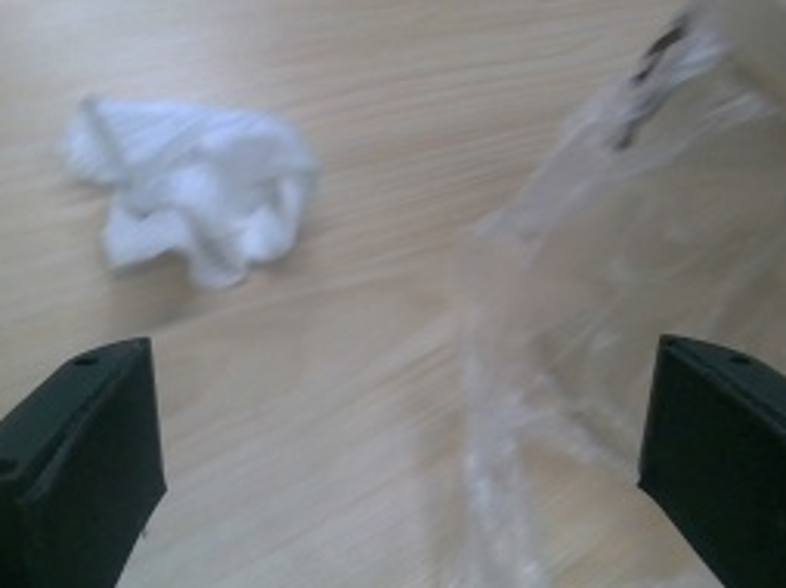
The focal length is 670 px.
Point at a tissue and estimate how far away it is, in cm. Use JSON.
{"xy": [196, 190], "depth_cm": 22.1}
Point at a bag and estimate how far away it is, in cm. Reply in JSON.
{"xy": [592, 382], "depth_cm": 21.6}
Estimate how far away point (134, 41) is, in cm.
32.2
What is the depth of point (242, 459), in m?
0.194
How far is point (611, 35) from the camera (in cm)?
41.5
